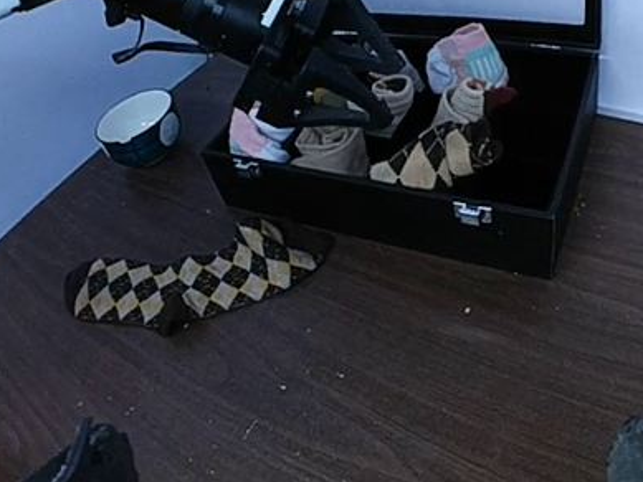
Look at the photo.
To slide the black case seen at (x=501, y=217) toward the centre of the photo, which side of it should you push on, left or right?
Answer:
right
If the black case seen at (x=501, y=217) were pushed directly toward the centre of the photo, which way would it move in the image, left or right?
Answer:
left
